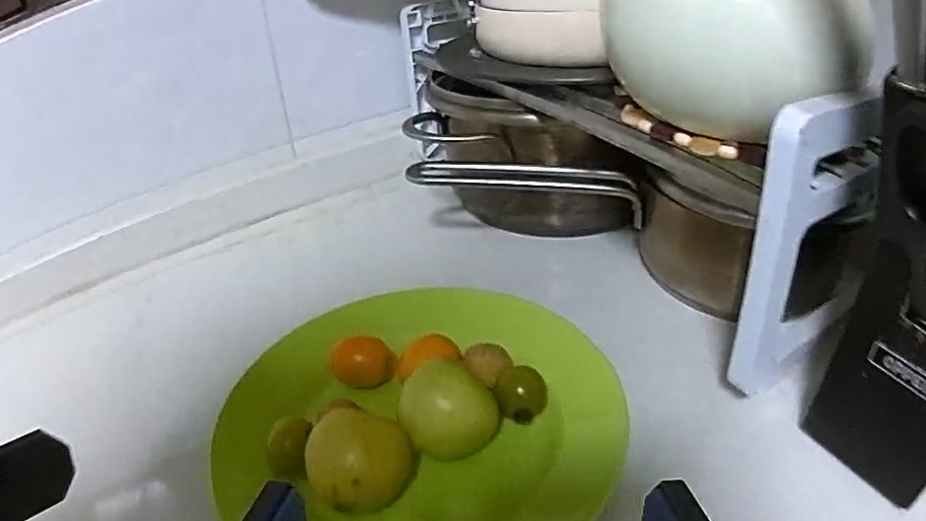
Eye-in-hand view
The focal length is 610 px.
Sliding the black knife block at (906, 382) toward the yellow-green fruit at (358, 453)? Push it left or right, as the camera sees it? -> left
Suppose you stand behind the camera facing the same way. Which shoulder, right or left, is the black knife block at (906, 382) farther from? -> left
